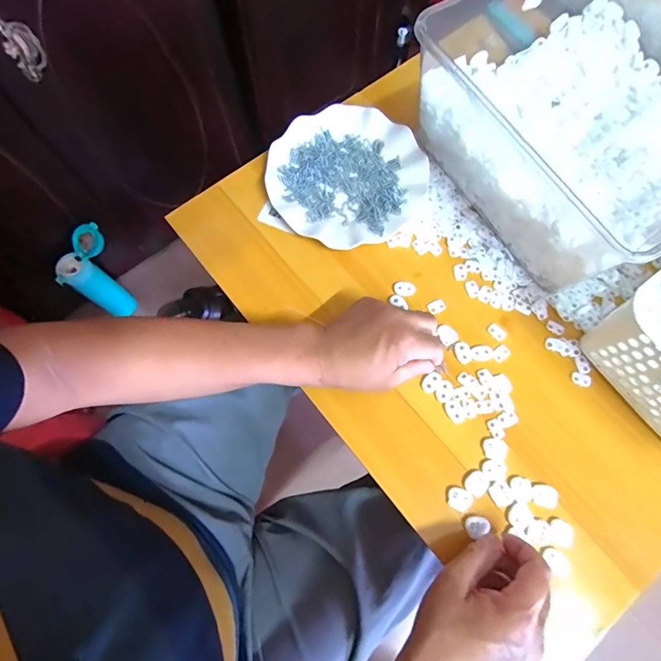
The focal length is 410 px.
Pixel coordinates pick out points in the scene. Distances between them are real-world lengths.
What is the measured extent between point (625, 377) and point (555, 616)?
0.732 ft

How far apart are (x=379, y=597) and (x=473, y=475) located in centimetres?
15.4

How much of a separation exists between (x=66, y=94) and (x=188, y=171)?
26.3 centimetres

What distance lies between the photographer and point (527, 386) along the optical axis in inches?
16.72

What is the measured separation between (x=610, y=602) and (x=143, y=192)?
93.2 centimetres

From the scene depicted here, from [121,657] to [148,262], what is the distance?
0.867 metres

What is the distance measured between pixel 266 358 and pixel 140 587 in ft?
0.644

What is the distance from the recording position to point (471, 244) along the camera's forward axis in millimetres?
470

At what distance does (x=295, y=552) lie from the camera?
1.480 feet

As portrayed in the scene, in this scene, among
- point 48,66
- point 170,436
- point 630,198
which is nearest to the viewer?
point 630,198

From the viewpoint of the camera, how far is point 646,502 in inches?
15.25

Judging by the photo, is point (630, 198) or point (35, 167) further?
point (35, 167)

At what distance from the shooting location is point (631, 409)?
0.422 meters

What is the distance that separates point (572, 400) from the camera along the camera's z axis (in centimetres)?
42.0

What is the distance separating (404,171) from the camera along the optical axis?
19.12 inches

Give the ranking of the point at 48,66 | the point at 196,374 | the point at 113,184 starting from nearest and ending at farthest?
the point at 196,374 → the point at 48,66 → the point at 113,184

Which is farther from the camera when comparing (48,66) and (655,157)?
(48,66)

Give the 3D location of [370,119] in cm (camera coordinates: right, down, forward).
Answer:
(4.9, -25.7, 50.2)

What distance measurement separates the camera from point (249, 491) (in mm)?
539

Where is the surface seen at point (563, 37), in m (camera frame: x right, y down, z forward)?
(0.275, -0.346, 0.487)

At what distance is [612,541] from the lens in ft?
1.235

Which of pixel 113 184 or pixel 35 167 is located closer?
pixel 35 167

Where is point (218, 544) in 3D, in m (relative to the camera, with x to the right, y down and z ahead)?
(-0.124, 0.237, 0.458)
